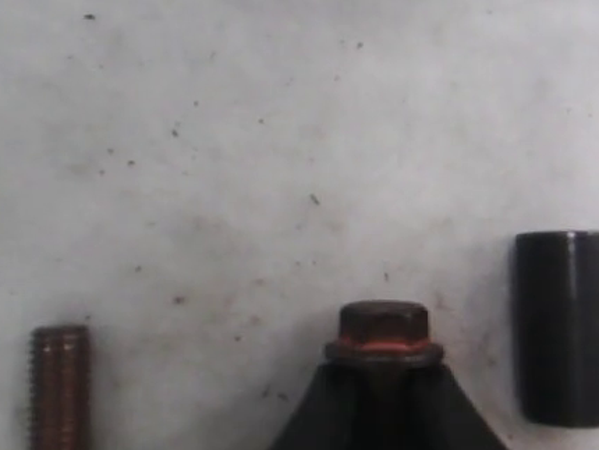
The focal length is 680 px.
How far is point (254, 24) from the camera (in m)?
0.12
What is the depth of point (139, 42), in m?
0.12
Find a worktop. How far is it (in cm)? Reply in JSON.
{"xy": [357, 89], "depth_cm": 12.7}
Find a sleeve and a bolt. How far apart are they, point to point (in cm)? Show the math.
Sleeve: pixel (567, 326), depth ~ 11.8 cm
Bolt: pixel (383, 329), depth ~ 11.0 cm
Gap in the image plane ~ 3.2 cm
Depth gap = 11.8 - 11.0 = 0.8 cm
Total distance = sqrt(gap in the image plane**2 + depth gap**2) = sqrt(3.2**2 + 0.8**2) = 3.3 cm
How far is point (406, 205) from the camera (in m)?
0.13
